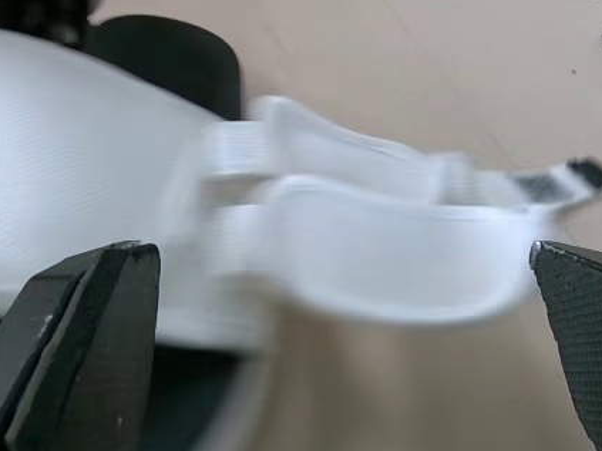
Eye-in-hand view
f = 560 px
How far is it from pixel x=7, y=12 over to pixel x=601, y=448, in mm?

204 millimetres.

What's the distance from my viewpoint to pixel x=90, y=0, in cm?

20.6 centimetres.

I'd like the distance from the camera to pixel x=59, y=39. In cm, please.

20.1 centimetres.

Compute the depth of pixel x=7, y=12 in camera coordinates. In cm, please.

18.2 centimetres.

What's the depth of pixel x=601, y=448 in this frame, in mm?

83 millimetres.

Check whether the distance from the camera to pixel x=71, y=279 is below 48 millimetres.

No.

